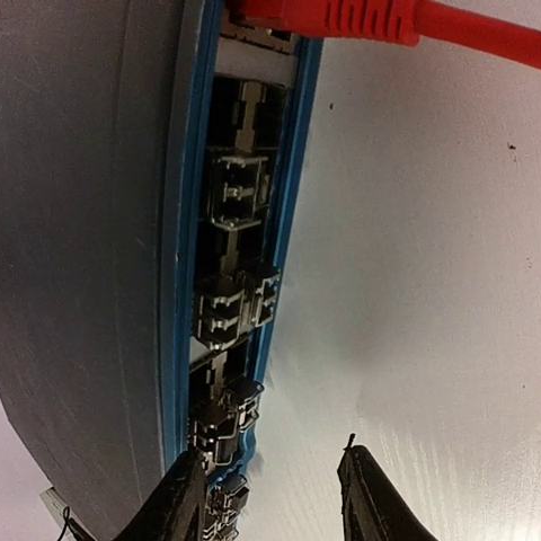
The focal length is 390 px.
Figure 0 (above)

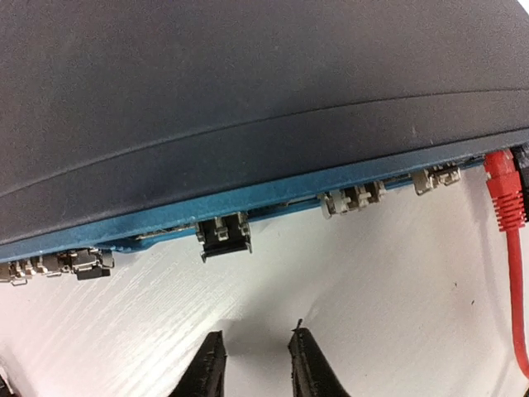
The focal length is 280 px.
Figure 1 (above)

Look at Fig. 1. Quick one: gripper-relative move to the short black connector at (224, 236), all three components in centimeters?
0.8 cm left, 4.7 cm up and 0.0 cm forward from the fingertips.

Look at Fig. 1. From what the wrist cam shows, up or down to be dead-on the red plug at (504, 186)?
Camera frame says up.

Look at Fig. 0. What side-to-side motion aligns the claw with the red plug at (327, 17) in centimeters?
Around 0.9 cm right.

